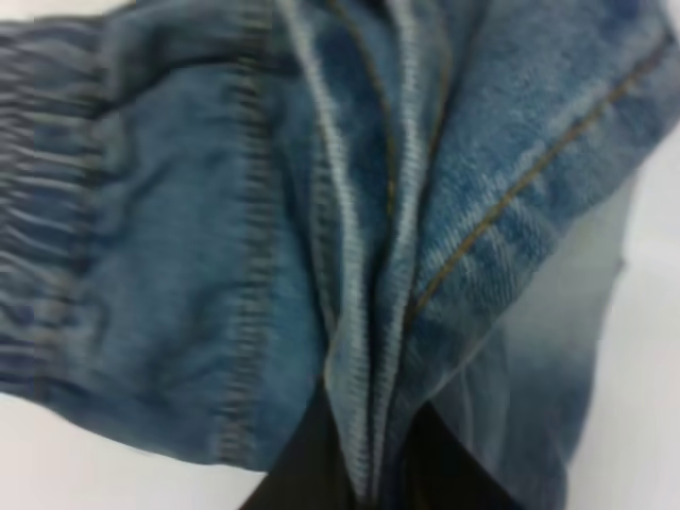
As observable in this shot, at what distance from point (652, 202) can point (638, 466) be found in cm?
14.1

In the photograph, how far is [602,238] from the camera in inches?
12.63

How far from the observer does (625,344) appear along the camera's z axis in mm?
335

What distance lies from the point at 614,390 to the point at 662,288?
0.06 metres

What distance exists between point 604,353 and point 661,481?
87 mm

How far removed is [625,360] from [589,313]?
36 millimetres

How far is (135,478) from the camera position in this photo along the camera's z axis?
10.47 inches

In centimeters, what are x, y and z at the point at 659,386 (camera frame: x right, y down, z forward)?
(16.7, 6.8, 34.5)

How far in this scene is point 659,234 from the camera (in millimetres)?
332

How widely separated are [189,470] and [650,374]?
0.24 metres

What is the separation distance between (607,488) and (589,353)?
77 millimetres

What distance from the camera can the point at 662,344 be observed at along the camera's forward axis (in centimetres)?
34.2

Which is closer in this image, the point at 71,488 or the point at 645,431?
the point at 71,488

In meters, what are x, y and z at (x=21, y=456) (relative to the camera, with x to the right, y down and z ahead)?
(-0.123, 0.077, 0.252)

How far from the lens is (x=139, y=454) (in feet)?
0.87

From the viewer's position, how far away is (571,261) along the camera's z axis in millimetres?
317

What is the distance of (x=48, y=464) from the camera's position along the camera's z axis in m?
0.26

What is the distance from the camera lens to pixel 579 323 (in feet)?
1.06

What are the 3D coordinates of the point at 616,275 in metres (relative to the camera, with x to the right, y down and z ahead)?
(0.137, 0.009, 0.327)
